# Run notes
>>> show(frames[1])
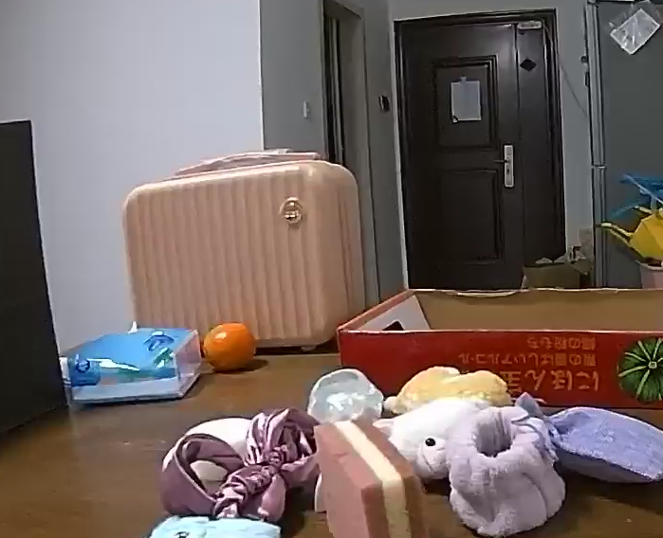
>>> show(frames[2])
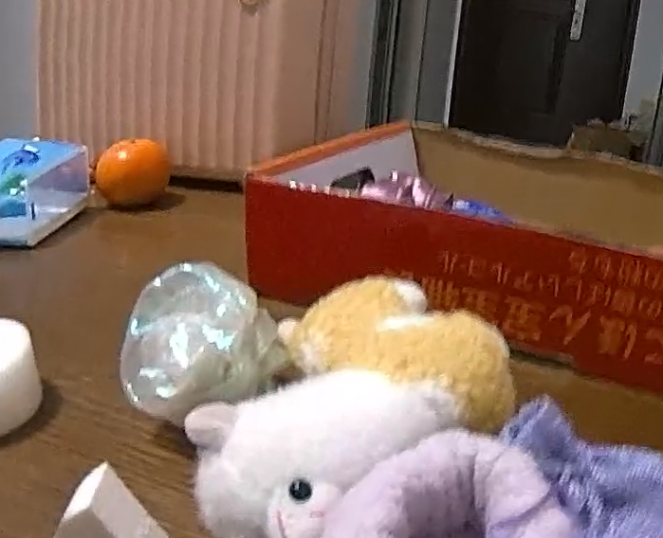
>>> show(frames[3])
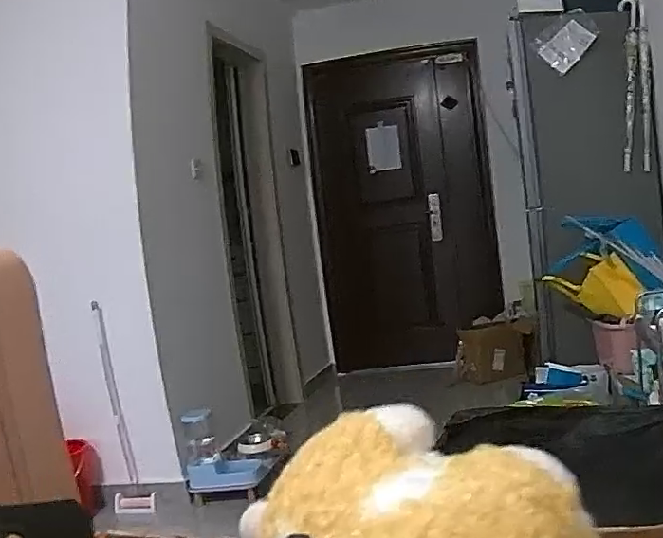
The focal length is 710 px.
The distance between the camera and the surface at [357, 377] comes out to 15.2 ft.
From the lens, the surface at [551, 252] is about 9.0 ft away.
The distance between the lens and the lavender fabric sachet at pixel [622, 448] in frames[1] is 1.3 ft.
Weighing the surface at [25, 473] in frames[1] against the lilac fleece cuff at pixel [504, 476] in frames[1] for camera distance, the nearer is the lilac fleece cuff at pixel [504, 476] in frames[1].
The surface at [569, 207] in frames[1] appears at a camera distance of 16.3 ft.
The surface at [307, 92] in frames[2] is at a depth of 2.0 ft.
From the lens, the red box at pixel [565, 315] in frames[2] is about 1.1 ft away.
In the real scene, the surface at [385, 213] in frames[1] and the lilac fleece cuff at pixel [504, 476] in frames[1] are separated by 15.3 ft, point to point.
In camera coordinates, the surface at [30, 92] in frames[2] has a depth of 11.6 ft.
